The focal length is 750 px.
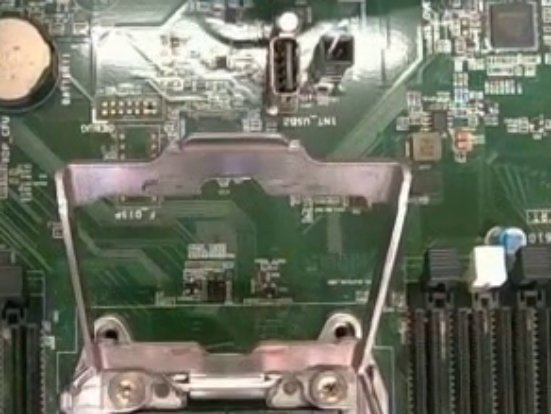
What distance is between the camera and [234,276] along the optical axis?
0.179m

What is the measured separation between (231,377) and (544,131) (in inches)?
3.80

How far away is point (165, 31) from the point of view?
0.185 meters

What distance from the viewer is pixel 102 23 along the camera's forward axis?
184 mm

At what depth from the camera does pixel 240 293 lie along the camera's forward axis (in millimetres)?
178

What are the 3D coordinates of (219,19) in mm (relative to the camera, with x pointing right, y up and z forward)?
(-14, 46, 187)

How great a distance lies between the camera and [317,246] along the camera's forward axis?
0.596 feet

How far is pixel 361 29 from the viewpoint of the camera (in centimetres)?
19.0

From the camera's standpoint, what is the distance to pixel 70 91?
0.593ft

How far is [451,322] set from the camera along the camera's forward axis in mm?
179

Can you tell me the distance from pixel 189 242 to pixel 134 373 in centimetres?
3.3

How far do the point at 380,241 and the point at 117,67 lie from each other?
7.6cm

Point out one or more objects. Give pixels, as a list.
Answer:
- cpu cover [234,176]

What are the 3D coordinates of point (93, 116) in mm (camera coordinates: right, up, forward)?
(-44, 22, 181)

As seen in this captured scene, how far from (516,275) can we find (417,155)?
0.036m
